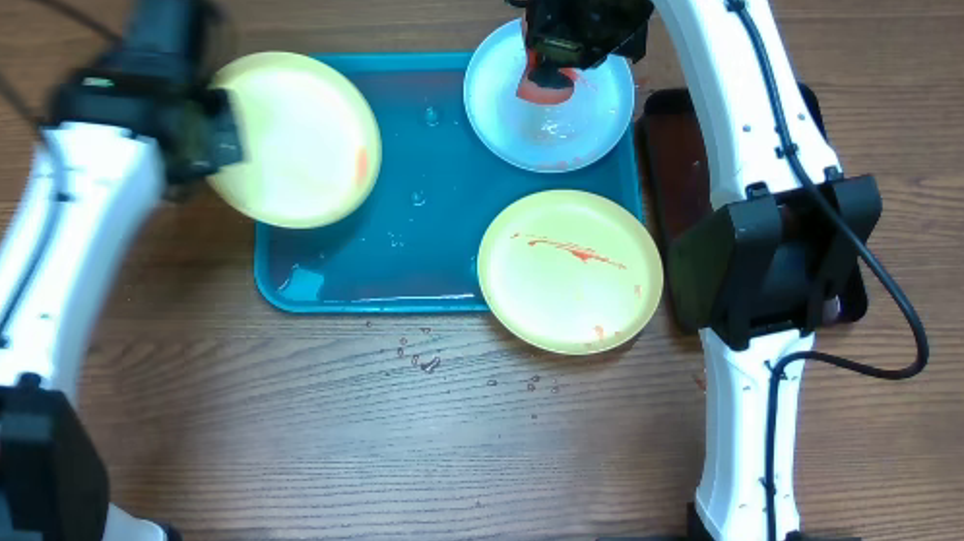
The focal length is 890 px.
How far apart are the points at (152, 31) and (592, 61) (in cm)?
36.6
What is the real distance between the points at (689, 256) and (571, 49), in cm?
23.0
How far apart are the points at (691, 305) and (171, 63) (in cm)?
39.0
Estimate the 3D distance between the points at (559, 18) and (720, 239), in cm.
27.5
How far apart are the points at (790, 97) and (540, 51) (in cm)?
24.9
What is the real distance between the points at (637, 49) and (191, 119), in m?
0.380
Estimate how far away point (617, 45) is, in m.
0.737
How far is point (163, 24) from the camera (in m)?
0.615
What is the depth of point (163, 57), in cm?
61.4
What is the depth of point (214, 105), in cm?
73.9
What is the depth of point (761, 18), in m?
0.543
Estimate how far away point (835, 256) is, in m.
0.538
